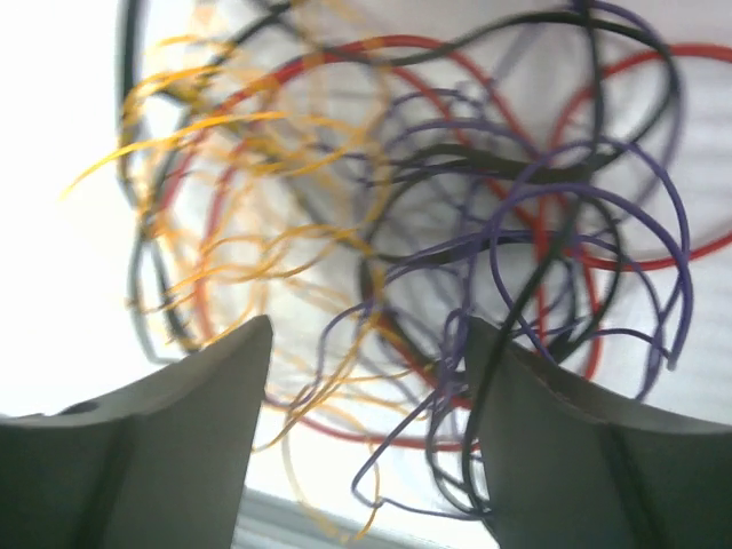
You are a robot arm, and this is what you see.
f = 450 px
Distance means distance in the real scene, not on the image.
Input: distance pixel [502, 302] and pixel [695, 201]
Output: ~0.068 metres
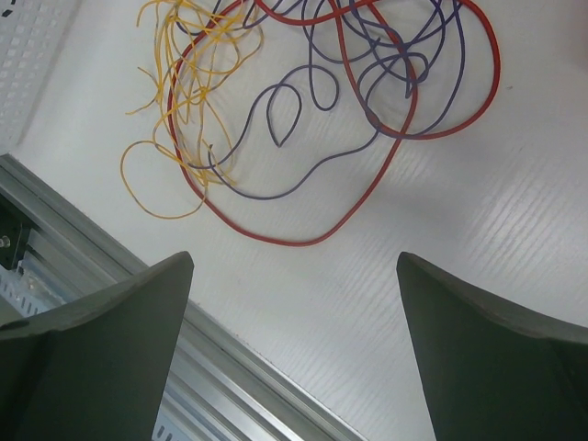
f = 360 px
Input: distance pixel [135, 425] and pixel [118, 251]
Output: ~0.279 metres
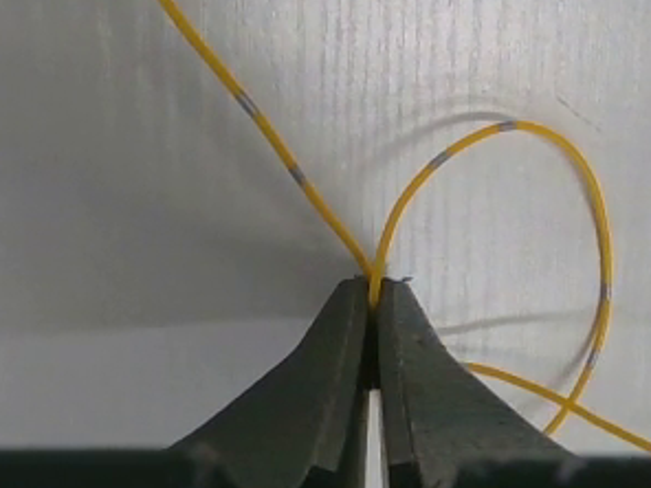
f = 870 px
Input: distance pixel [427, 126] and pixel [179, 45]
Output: ~0.042 metres
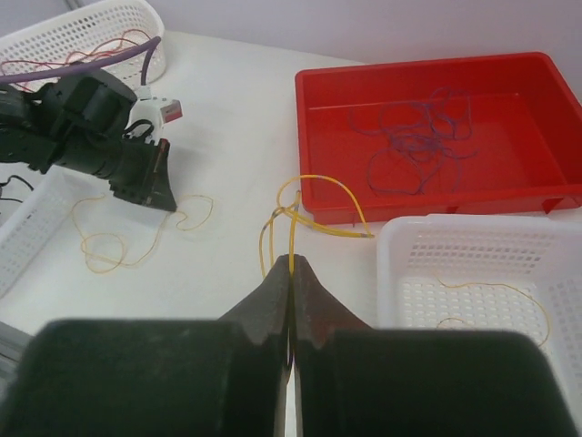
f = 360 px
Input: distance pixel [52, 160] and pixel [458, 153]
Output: ~0.591 metres
